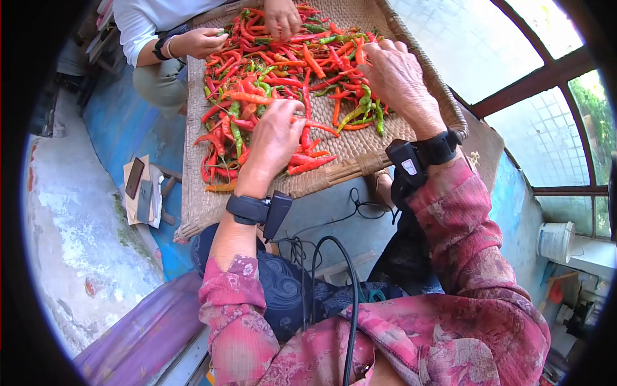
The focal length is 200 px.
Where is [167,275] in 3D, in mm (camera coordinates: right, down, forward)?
(-595, 295, 529)

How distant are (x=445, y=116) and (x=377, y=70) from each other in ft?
0.712

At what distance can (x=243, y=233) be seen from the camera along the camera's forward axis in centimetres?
24.1

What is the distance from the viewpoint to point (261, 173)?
238 millimetres

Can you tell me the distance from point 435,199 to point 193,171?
0.473 meters

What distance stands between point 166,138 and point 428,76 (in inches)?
41.99

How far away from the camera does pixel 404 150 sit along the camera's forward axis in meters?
0.230

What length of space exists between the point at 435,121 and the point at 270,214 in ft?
0.837

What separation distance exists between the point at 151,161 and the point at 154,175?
0.323 meters

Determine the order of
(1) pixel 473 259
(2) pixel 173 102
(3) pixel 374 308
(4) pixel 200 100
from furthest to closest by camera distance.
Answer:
1. (2) pixel 173 102
2. (4) pixel 200 100
3. (3) pixel 374 308
4. (1) pixel 473 259

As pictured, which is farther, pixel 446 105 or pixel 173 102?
pixel 173 102

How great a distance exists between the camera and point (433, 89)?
321 millimetres

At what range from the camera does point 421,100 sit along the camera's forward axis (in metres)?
0.201

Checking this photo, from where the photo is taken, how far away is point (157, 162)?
71.1 centimetres

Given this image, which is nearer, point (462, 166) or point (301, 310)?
point (462, 166)

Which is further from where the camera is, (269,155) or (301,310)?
(301,310)

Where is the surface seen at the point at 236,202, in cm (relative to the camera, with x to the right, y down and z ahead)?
(-11.1, 0.7, 23.4)

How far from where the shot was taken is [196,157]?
37.9cm

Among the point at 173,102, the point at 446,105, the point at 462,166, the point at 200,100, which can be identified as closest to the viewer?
the point at 462,166

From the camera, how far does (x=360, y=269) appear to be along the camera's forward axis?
0.714 metres

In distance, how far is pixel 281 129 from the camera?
25.7 centimetres

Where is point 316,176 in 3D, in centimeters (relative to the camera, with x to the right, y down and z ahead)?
(-1.3, -3.4, 30.9)

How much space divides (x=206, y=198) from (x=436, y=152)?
424 mm
